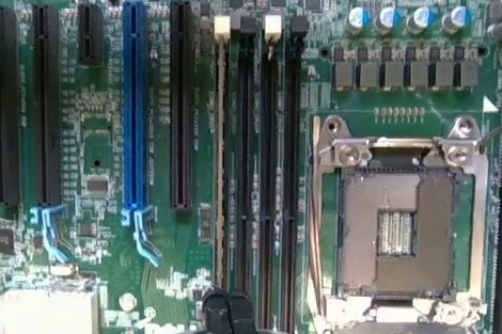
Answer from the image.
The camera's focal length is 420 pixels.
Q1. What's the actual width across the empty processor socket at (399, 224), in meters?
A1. I'd put it at 0.049 meters.

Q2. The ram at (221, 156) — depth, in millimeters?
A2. Its depth is about 188 millimeters.

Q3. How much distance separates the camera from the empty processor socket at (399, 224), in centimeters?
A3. Roughly 18.6 centimeters.

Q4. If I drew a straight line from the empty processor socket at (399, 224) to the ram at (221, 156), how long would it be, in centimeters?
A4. Roughly 8.5 centimeters.

